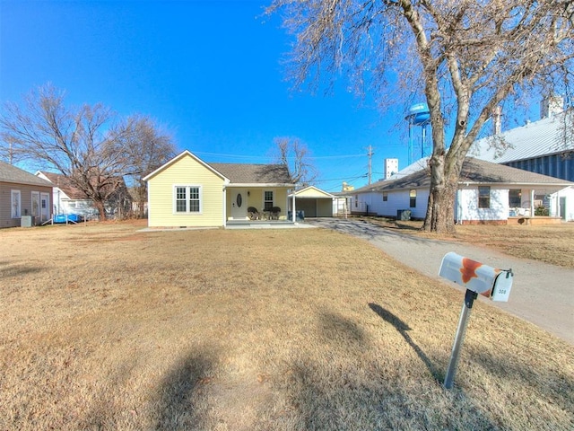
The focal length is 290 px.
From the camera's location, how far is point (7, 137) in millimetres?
20562

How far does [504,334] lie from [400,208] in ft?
73.7

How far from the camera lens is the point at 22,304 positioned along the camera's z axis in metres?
3.99

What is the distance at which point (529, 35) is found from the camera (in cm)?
568

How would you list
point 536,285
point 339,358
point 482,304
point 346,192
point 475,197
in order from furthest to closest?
point 346,192, point 475,197, point 536,285, point 482,304, point 339,358

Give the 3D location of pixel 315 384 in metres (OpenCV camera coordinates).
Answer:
(0.22, 1.31, 2.26)

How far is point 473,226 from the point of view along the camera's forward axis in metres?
17.3

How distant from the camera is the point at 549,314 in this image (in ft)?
12.5

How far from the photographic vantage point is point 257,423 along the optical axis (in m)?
1.88

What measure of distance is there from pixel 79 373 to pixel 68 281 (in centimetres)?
356

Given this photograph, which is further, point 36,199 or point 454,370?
point 36,199

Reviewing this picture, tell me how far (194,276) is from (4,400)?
11.5 feet

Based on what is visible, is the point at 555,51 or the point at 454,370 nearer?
the point at 454,370

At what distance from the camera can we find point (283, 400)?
2076 millimetres

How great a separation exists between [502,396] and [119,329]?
3591 millimetres

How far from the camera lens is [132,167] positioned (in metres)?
25.0

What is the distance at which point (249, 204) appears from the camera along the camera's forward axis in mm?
20469

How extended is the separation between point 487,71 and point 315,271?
600cm

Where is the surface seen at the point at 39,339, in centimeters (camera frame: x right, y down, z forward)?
(-253, 127, 298)

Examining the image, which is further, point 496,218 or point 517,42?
point 496,218

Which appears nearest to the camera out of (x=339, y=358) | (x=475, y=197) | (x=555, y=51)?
(x=339, y=358)

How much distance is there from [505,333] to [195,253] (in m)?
6.99

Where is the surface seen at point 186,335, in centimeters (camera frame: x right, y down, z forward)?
(-106, 127, 308)
